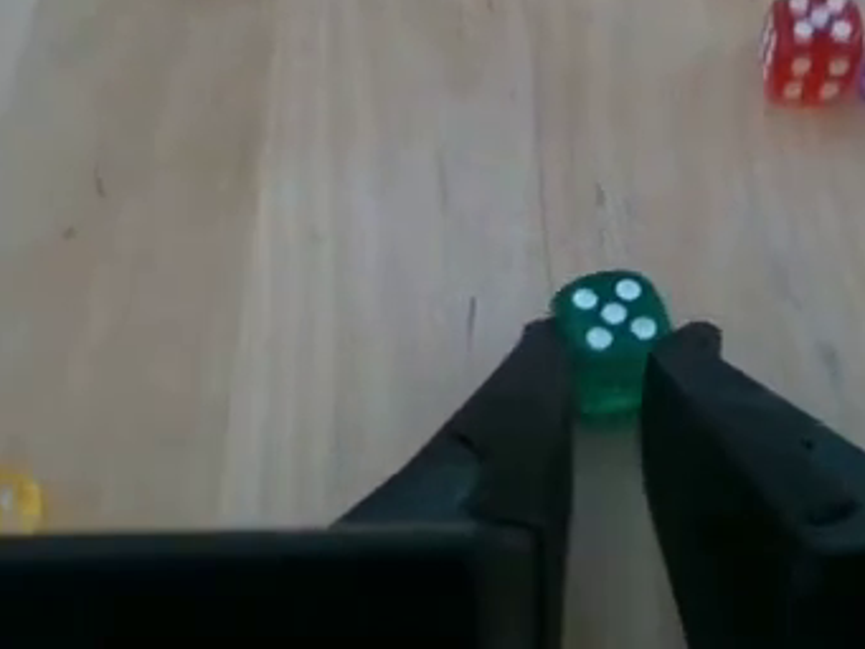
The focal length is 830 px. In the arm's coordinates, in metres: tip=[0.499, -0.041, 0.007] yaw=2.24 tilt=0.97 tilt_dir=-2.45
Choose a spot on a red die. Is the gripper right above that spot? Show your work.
Red die: pixel (815, 21)
Spot straight below the gripper: (602, 351)
Offset right in the picture ~ 0.035 m
Offset up in the picture ~ 0.050 m
Picture right, in the arm's axes = (cos(yaw), sin(yaw)) = (cos(2.24), sin(2.24)) = (-0.620, 0.784)
Picture up, in the arm's axes = (-sin(yaw), cos(yaw)) = (-0.784, -0.620)
Move = offset right * picture right + offset up * picture up = 0.035 * (-0.620, 0.784) + 0.050 * (-0.784, -0.620) = (-0.061, -0.004) m
New position = tip + move = (0.499, -0.041) + (-0.061, -0.004) = (0.438, -0.045) m
Length of the move = sqrt((-0.061)**2 + (-0.004)**2) = 0.061 m
Lined up (within 0.02 m)? 0.061 >= 0.02, so no
